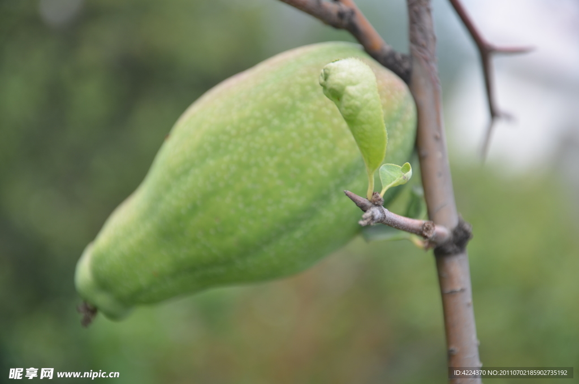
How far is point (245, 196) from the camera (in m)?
0.314
